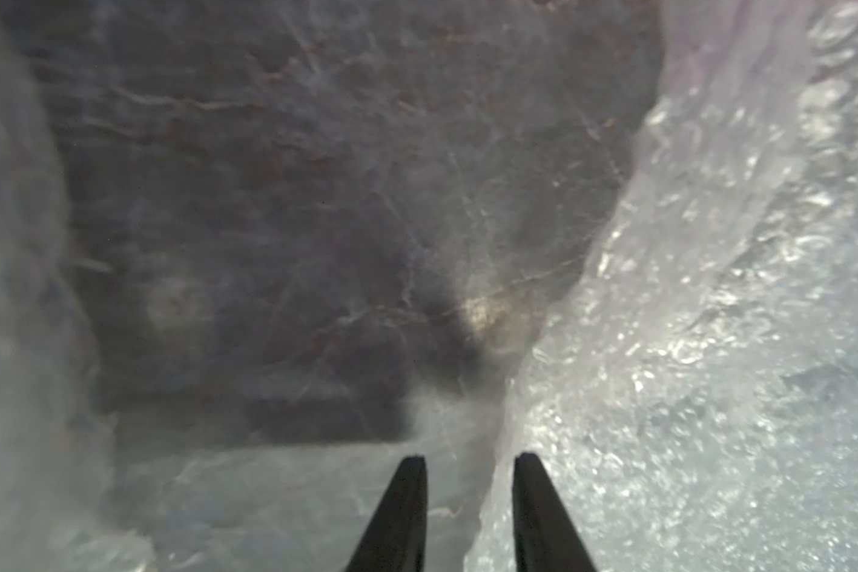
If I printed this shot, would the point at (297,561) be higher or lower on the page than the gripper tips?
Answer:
Lower
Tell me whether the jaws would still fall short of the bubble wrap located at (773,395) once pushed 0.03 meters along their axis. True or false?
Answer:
True
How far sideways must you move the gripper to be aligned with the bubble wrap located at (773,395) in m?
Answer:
Right: 0.11 meters
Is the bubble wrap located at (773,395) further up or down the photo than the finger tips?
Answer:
Up
